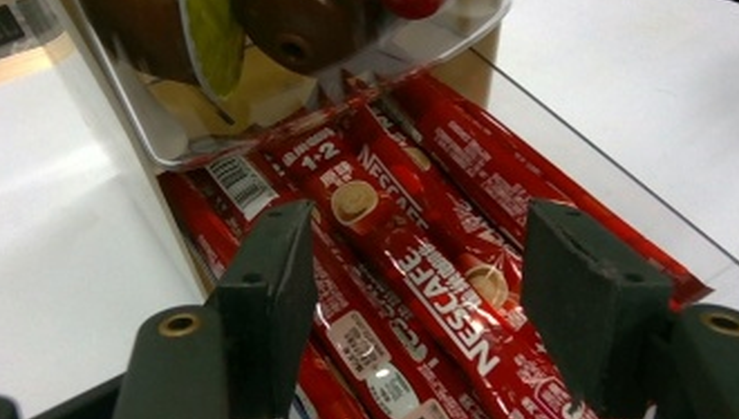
- the red Nescafe sachets at [433, 303] camera depth: 13.2 centimetres
- the spot at pixel [83, 189] vs the spot at pixel [623, 314] nearer: the spot at pixel [623, 314]
- range to the spot at pixel [702, 10]: 36.9 centimetres
- the spot at pixel [388, 364] distance from lens: 12.3 centimetres
- the spot at pixel [151, 68] camera range: 10.6 centimetres
- the spot at pixel [195, 220] z distance from camera: 13.8 centimetres
- the spot at pixel [287, 3] depth value: 10.8 centimetres
